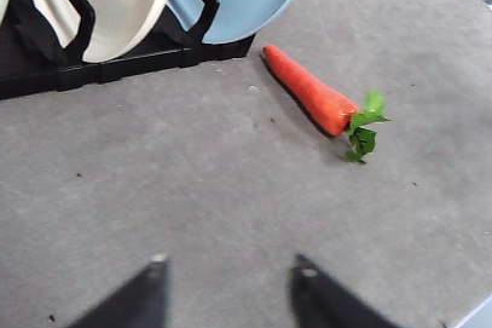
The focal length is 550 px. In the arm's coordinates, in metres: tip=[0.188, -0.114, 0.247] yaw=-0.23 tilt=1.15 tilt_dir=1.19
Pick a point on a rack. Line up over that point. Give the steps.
Rack: pixel (24, 62)
Going straight down, the gripper lands: below the image
Gap right in the image ≈ -0.118 m
Gap up in the image ≈ 0.328 m
Image right, in the arm's axes = (cos(yaw), sin(yaw)) = (cos(-0.23), sin(-0.23)) = (0.974, -0.228)
Image up, in the arm's axes = (-sin(yaw), cos(yaw)) = (0.228, 0.974)
Move = gap right × image right + gap up × image up = -0.118 × (0.974, -0.228) + 0.328 × (0.228, 0.974) = (-0.040, 0.346) m
Target = tip + move = (0.188, -0.114) + (-0.040, 0.346) = (0.148, 0.232) m
Length of the move = √((-0.040)² + 0.346²) = 0.348 m
Already lined up (within 0.02 m)? 0.348 ≥ 0.02, so no
